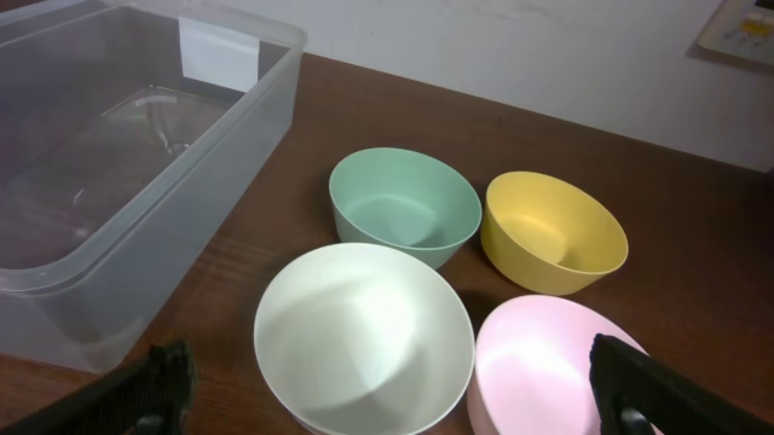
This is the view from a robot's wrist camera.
### Suppose the yellow cup at (554, 243) is rotated so it points at the teal cup at (406, 204). Does it then point right or left in the camera's view?
Left.

### Which edge should a side-to-side scan start from, left or right, if the teal cup at (406, 204) is meant to come after the yellow cup at (554, 243)?
Right.

